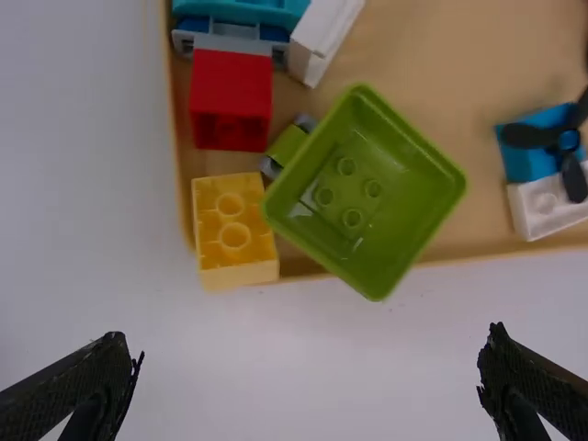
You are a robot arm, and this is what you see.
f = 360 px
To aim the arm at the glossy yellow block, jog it 28 millimeters left and 6 millimeters up.
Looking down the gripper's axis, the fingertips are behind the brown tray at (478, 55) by 140 millimeters.
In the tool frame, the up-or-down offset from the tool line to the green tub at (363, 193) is 13 millimeters up.
